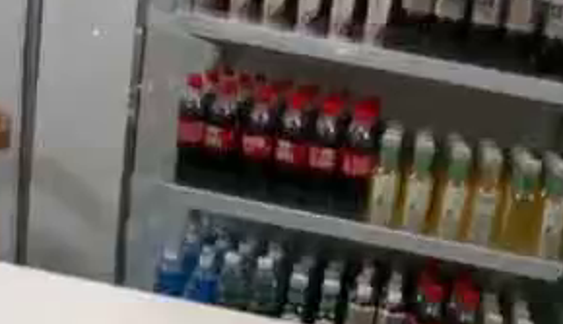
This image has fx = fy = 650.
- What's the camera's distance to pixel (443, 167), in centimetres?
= 133.8
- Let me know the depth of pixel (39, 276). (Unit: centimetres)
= 68.2
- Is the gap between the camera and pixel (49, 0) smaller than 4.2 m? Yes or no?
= Yes.
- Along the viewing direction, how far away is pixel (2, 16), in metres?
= 2.127
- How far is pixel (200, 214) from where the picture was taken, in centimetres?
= 170.6
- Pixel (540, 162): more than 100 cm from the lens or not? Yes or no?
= Yes.
